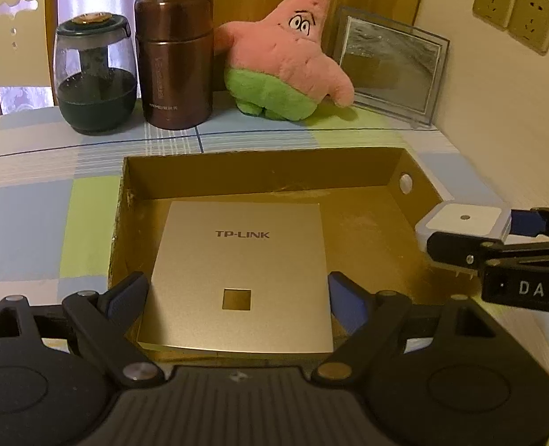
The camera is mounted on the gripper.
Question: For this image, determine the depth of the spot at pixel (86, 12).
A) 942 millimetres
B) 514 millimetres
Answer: A) 942 millimetres

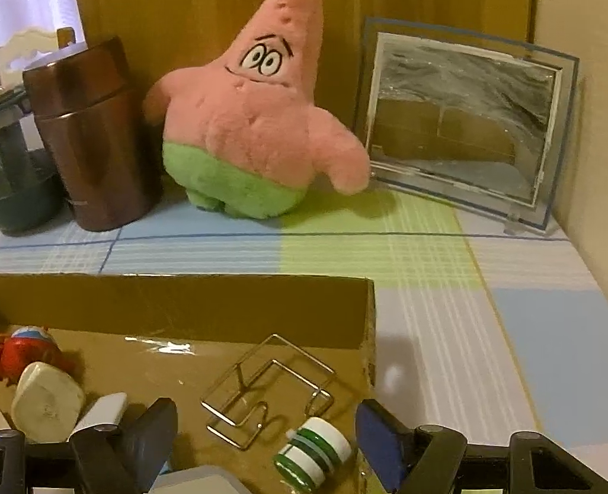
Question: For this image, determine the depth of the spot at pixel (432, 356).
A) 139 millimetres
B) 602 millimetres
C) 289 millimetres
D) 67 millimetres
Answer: C) 289 millimetres

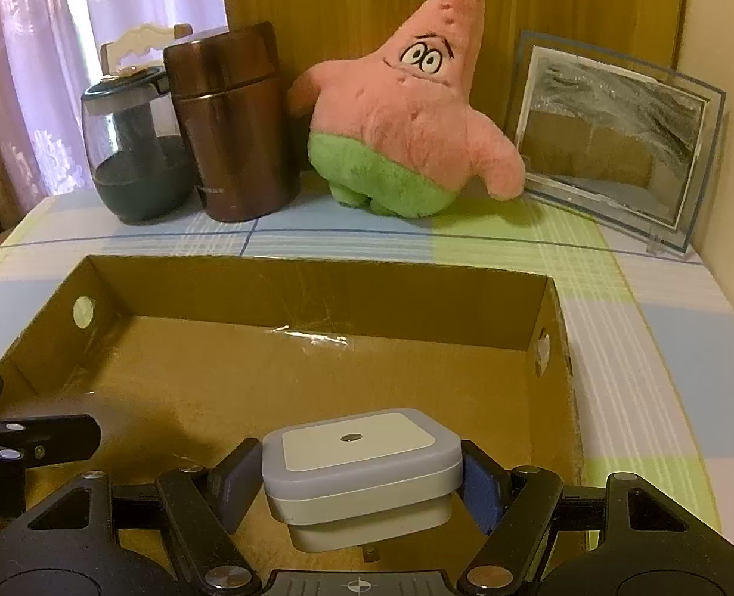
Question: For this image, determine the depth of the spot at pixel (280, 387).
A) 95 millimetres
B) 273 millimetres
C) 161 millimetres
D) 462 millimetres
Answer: B) 273 millimetres

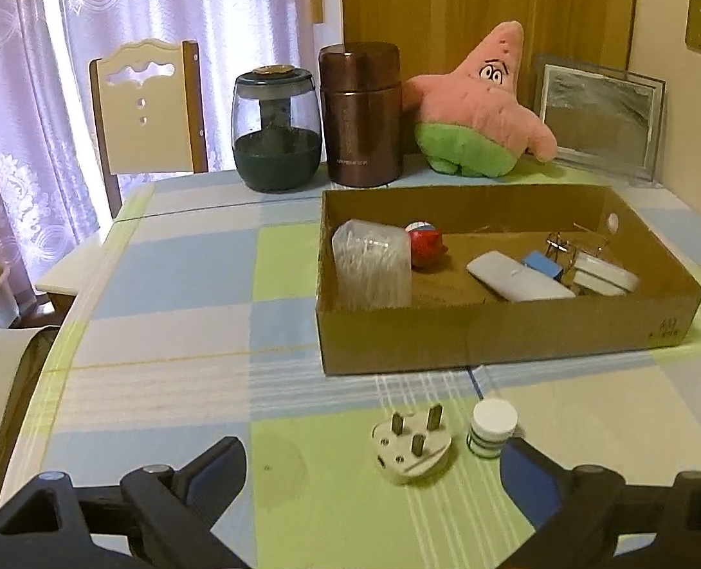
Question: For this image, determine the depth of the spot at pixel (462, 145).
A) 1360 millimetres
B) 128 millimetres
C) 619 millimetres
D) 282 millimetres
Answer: C) 619 millimetres

